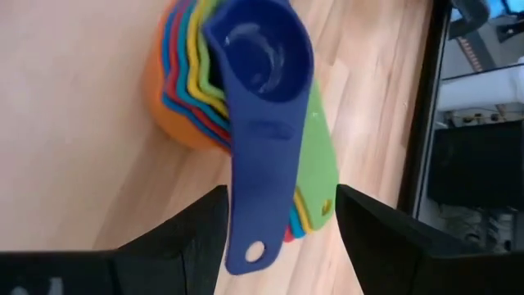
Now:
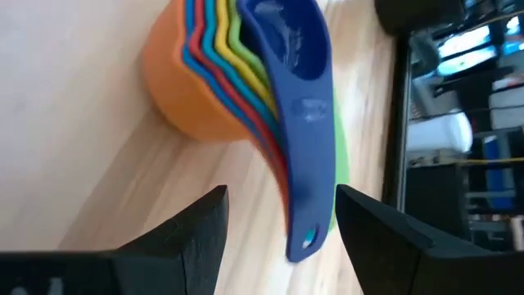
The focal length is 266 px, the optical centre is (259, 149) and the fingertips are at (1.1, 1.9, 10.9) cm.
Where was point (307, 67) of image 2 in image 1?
[286, 86]
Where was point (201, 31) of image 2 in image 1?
[177, 77]
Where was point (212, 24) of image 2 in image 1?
[184, 67]
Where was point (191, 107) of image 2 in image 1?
[183, 131]
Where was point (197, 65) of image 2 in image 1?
[178, 106]
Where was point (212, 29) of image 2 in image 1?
[184, 73]
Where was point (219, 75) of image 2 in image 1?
[196, 113]
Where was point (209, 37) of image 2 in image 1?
[182, 80]
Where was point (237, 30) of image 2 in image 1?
[206, 70]
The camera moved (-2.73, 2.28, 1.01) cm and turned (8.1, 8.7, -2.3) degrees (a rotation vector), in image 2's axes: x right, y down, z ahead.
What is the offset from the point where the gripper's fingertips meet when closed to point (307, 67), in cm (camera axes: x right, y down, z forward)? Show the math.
Same point in image 1: (286, 86)
Lens distortion: small
With the camera's turn undone = (286, 86) rotated by (-8.1, -8.7, 2.3) degrees = (247, 125)
Parallax in x = 247 - 307 = -60 px
Pixels from centre = 247 - 259 = -12 px
Depth = (focal length * move right - pixels from centre * move ahead) / parallax = (266 * (-2.73) - (-12) * 1.01) / (-60) = (-726.18 - (-12.12)) / (-60) = -714.06 / (-60) = 11.9 cm
Right of the camera = (x - centre x) * depth / focal length = (307 - 259) * 11.9 / 266 = 2.1 cm
Down from the camera = (y - centre y) * depth / focal length = (67 - 149) * 11.9 / 266 = -3.7 cm
Offset = (right, down, depth) - fingertips = (2.1, -3.7, 11.9) - (1.1, 1.9, 10.9) = (1.0, -5.6, 1.0) cm
Between the fingers? no
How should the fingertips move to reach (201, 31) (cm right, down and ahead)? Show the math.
Same point in image 1: (177, 77)
Lens distortion: small
With the camera's turn undone = (177, 77) rotated by (-8.1, -8.7, 2.3) degrees = (136, 109)
Parallax in y = 109 - 31 = 78 px
Pixels from centre = 109 - 149 = -40 px
Depth = (focal length * move down - pixels from centre * move ahead) / parallax = (266 * 2.28 - (-40) * 1.01) / 78 = (606.48 - (-40.4)) / 78 = 646.88 / 78 = 8.3 cm
Right of the camera = (x - centre x) * depth / focal length = (201 - 259) * 8.3 / 266 = -1.8 cm
Down from the camera = (y - centre y) * depth / focal length = (31 - 149) * 8.3 / 266 = -3.7 cm
Offset = (right, down, depth) - fingertips = (-1.8, -3.7, 8.3) - (1.1, 1.9, 10.9) = (-2.9, -5.6, -2.6) cm
Between the fingers? no
